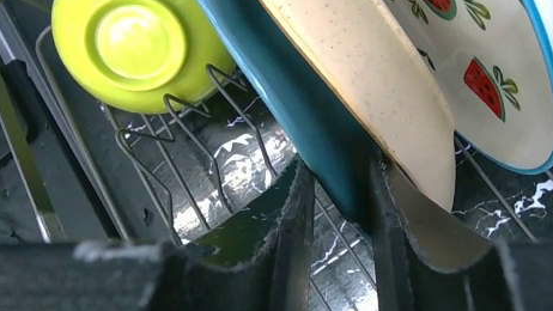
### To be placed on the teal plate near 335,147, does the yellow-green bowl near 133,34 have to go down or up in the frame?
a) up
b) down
b

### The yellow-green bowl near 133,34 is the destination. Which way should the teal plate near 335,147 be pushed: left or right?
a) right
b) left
b

